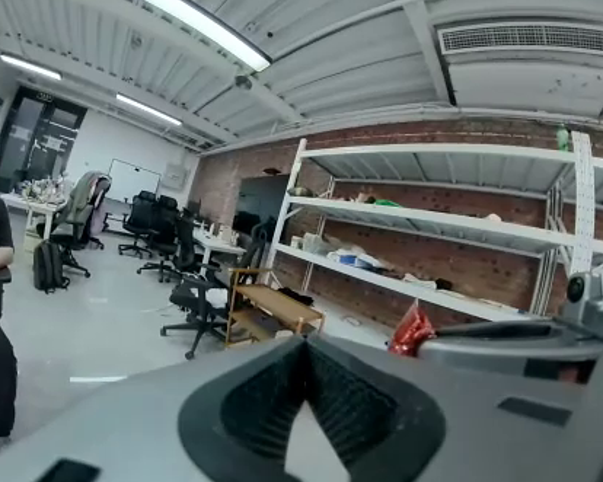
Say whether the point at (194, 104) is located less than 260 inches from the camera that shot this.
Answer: Yes
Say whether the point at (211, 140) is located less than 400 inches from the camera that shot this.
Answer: Yes
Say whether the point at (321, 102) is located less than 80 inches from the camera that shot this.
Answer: No
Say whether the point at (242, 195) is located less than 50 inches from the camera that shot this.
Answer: No
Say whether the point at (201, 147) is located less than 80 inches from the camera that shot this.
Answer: No
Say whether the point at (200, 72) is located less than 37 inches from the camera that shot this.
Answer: No
